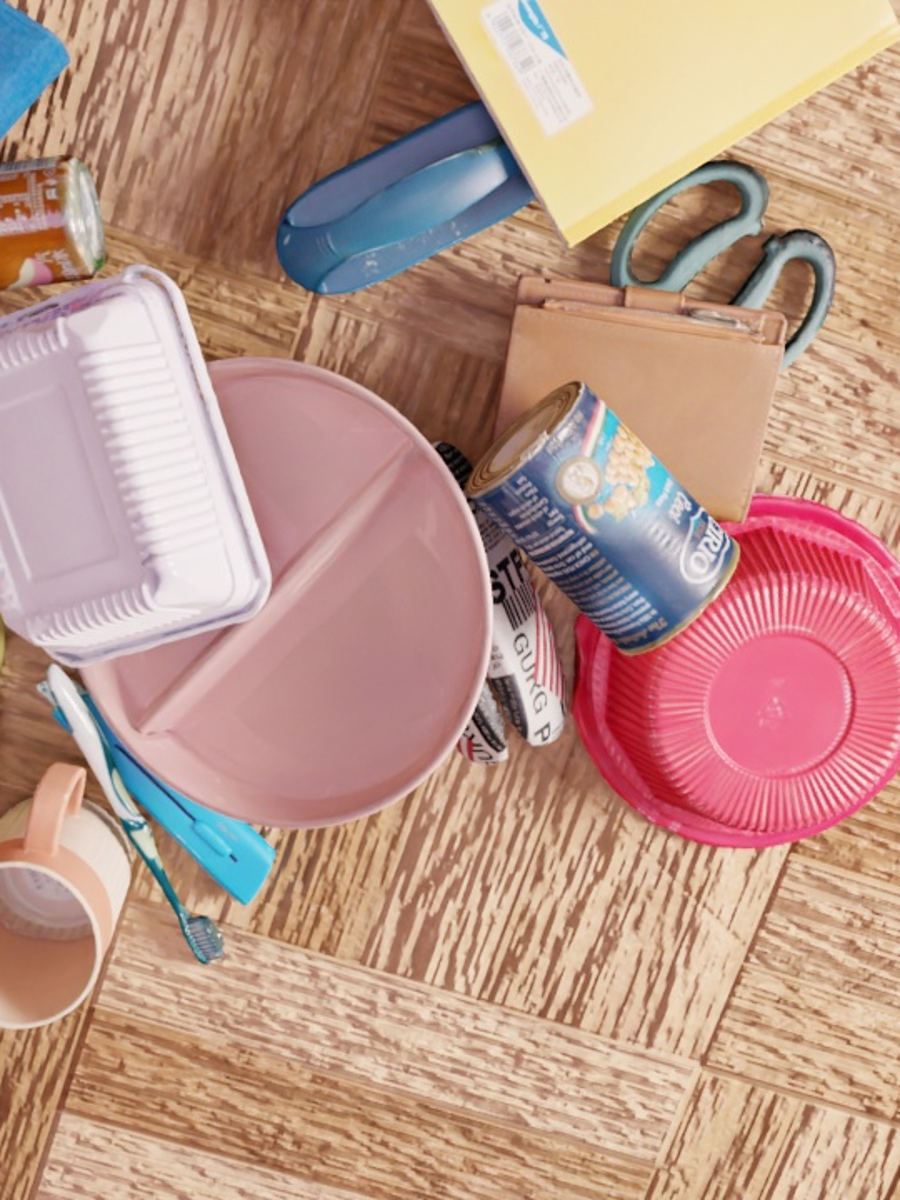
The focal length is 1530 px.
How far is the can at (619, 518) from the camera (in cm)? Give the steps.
Opposite edges: (511, 426), (699, 614)
True size across the view ≈ 12.3 cm
Apparent size = √((699 - 511)² + (614 - 426)²) = 266 px
Distance = focal length · true size / apparent size = 1530 · 12.3 / 266 = 70.7 cm
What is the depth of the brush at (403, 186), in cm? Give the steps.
Opposite edges: (281, 264), (510, 150)
True size across the view ≈ 11.9 cm
Apparent size = √((510 - 281)² + (264 - 150)²) = 256 px
Distance = focal length · true size / apparent size = 1530 · 11.9 / 256 = 71.1 cm
